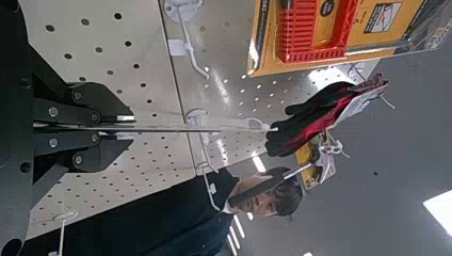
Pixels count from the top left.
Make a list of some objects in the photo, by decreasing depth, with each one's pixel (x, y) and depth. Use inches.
1. white metal hook: [336, 147]; 21.4 in
2. black handled tool: [269, 185]; 20.2 in
3. white metal hook: [64, 218]; 17.4 in
4. black and red glove: [292, 133]; 13.1 in

